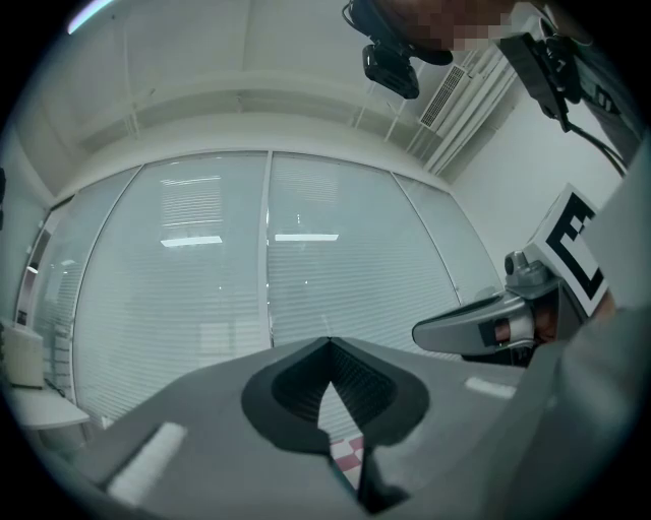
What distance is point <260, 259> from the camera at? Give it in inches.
22.6 in
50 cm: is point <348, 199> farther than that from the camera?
yep
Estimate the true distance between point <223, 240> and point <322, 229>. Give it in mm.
450 mm
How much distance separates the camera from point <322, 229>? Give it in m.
0.730 m
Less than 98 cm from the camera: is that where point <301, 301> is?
yep
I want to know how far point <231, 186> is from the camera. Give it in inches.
27.8 in
